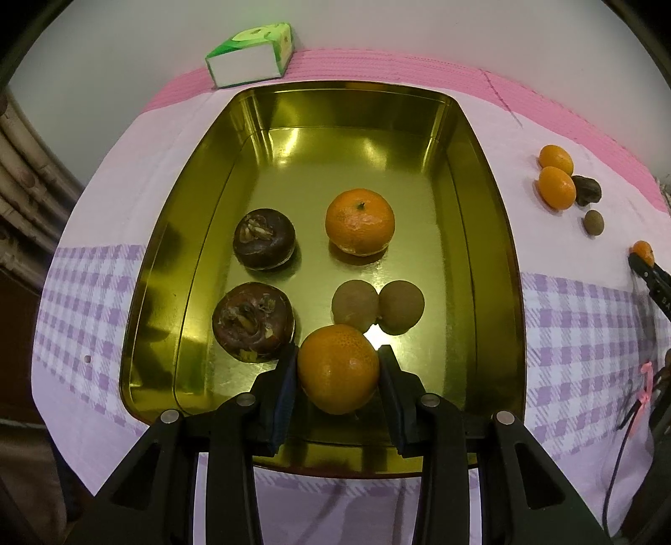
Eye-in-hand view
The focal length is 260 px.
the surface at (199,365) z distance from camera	129 millimetres
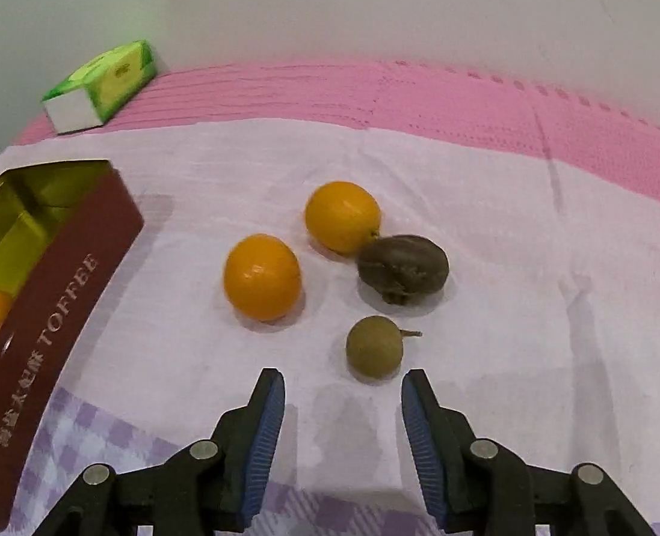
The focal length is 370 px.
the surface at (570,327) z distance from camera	155 millimetres
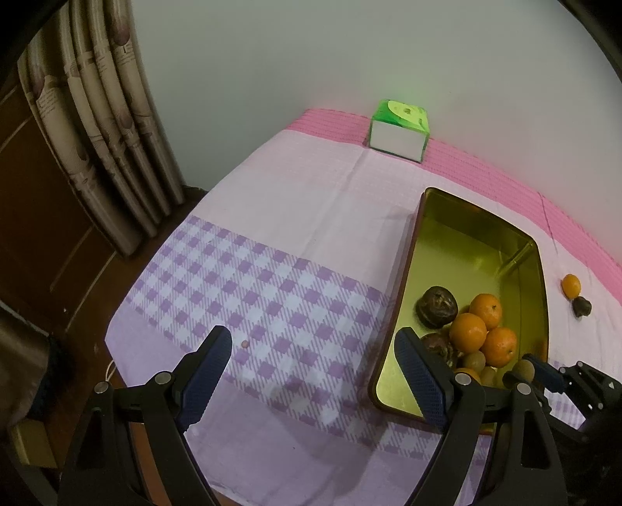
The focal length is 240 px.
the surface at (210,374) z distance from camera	82 millimetres
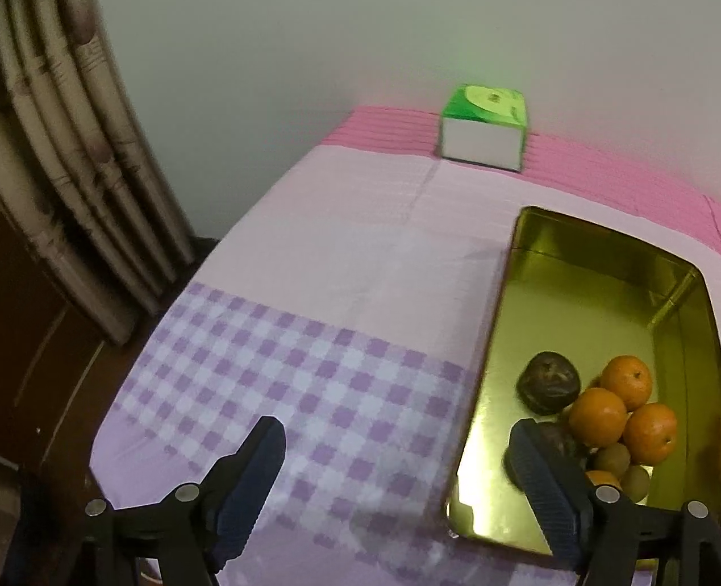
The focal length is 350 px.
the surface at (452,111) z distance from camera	341 millimetres
